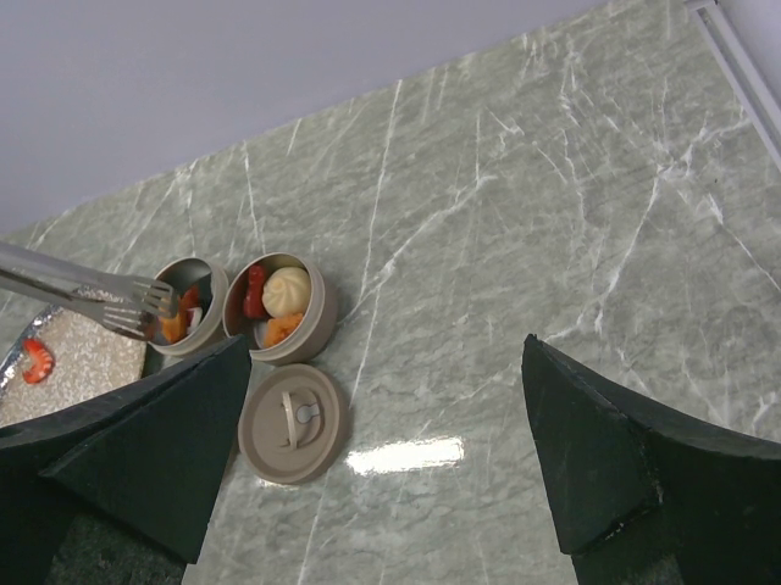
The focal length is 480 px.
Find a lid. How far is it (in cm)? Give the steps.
Location: (294, 423)
Endpoints: (257, 474), (330, 379)
Size in the image = √((330 - 257)² + (474 - 379)²) = 120 px
True size ≈ 11.6 cm
Depth = focal length · true size / size in the image = 480 · 11.6 / 120 = 46.4 cm
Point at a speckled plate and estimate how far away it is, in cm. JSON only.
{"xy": [95, 360], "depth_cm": 61.3}
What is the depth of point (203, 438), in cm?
11.6
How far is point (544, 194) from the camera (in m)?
0.48
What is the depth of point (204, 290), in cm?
53.4
